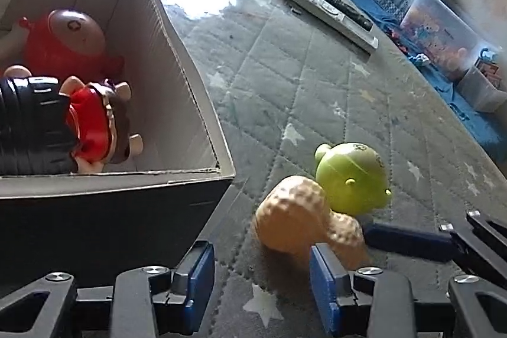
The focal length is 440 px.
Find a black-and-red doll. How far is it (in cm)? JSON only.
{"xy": [36, 124], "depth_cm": 16.5}
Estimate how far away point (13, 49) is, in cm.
22.9
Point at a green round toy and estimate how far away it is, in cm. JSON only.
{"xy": [353, 177], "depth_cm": 28.3}
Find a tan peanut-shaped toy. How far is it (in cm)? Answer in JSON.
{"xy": [308, 218], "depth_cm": 23.6}
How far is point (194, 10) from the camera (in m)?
0.422
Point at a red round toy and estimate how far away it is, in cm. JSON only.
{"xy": [72, 35], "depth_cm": 22.1}
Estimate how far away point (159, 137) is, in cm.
22.7
